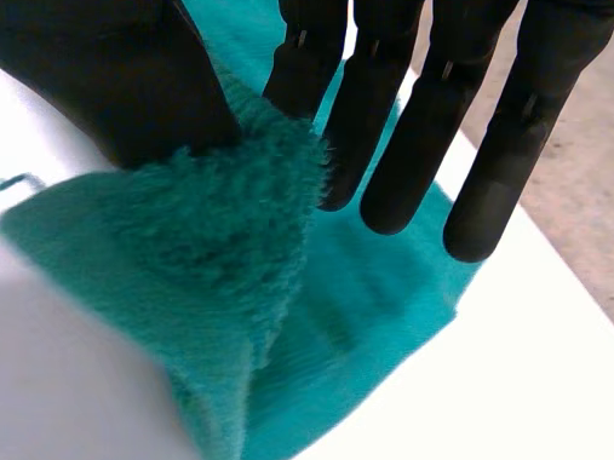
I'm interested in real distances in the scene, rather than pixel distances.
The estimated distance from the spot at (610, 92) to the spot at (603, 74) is 2.3 cm.
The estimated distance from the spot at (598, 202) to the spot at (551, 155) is 7.9 cm.
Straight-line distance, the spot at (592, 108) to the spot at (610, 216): 12.9 cm.
